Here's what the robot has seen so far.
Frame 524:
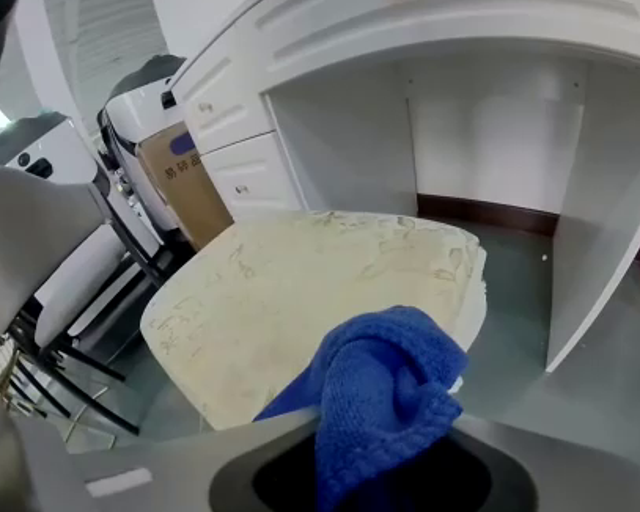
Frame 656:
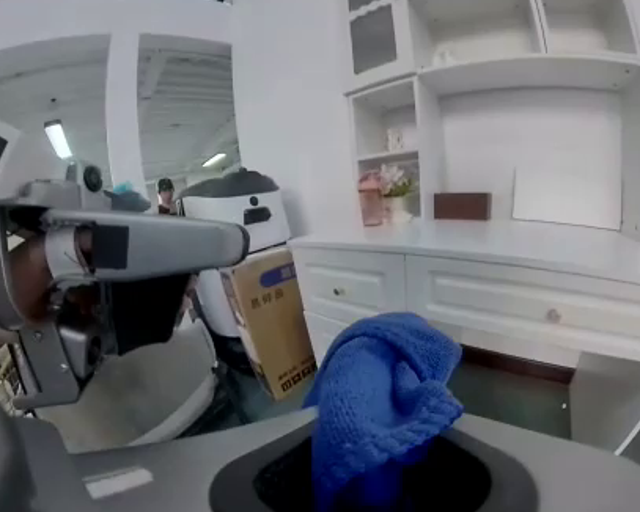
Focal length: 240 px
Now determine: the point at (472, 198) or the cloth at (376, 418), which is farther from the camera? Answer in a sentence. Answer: Given the point at (472, 198) and the cloth at (376, 418), the farther one from the lens is the point at (472, 198).
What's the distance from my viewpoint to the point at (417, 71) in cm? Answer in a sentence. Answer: Measured from the camera, the point at (417, 71) is 65.1 cm away.
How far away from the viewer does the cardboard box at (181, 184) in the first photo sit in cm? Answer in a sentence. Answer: The camera sees the cardboard box at (181, 184) in the first photo at a depth of 92.9 cm.
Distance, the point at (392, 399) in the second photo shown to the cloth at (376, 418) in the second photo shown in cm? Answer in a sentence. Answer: The 3D distance between the point at (392, 399) in the second photo shown and the cloth at (376, 418) in the second photo shown comes to 1.2 cm.
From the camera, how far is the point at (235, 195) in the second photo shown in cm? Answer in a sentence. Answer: The point at (235, 195) in the second photo shown is at a depth of 122.2 cm.
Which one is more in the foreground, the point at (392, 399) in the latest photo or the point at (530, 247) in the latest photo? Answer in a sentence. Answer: Between the point at (530, 247) in the latest photo and the point at (392, 399) in the latest photo, the nearer to the camera turns out to be the point at (392, 399) in the latest photo.
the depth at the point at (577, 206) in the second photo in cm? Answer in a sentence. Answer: The range from the camera to the point at (577, 206) in the second photo is 52.8 cm.
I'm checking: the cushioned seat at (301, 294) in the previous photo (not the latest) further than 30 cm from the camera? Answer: No.
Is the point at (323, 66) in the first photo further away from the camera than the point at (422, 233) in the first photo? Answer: Yes.
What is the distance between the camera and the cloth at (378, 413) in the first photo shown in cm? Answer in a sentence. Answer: Seen from the camera, the cloth at (378, 413) in the first photo shown lies at a depth of 6.9 cm.
